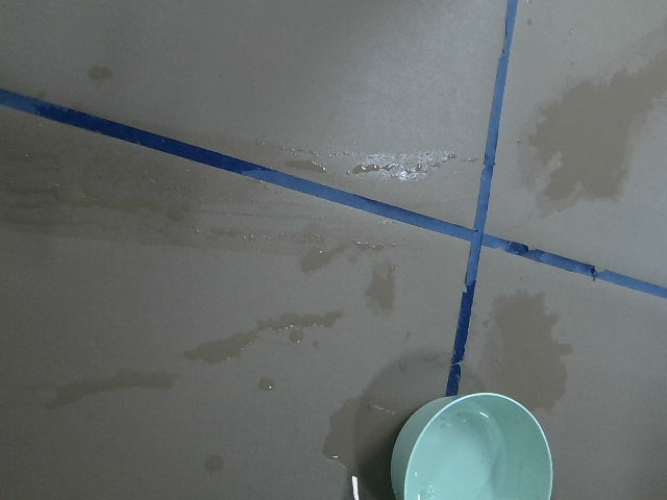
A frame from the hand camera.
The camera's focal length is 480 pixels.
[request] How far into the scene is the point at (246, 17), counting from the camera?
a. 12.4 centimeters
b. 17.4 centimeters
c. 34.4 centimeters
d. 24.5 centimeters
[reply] c
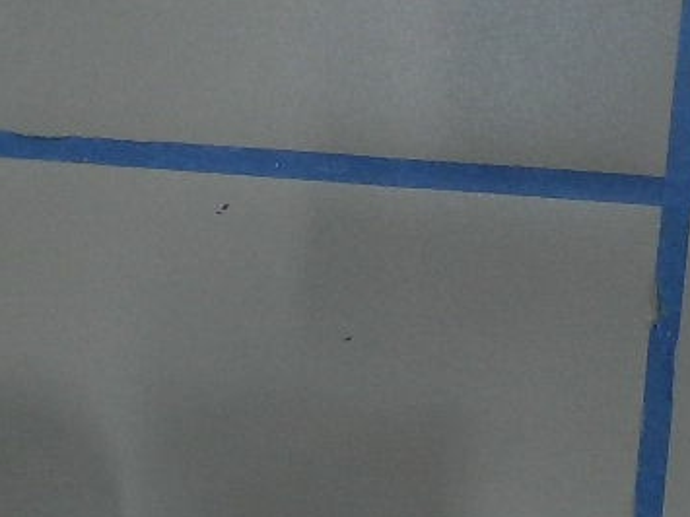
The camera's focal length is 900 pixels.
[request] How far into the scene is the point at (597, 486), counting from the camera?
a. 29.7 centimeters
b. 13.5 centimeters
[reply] a
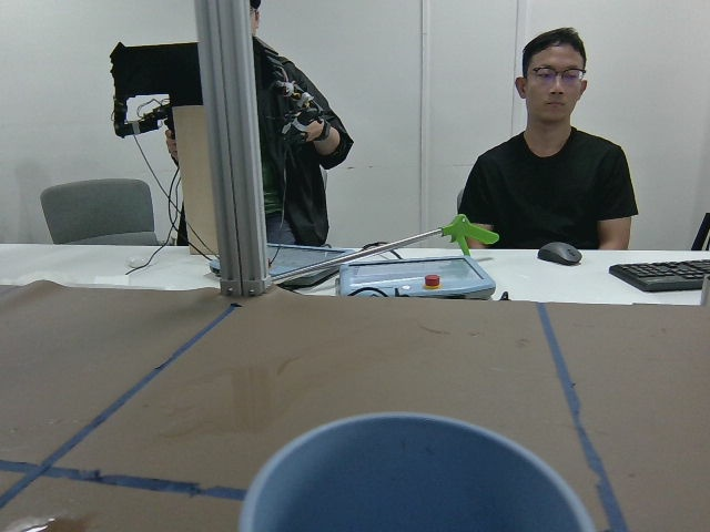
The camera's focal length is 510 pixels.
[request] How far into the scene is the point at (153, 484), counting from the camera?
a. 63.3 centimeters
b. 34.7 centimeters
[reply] b
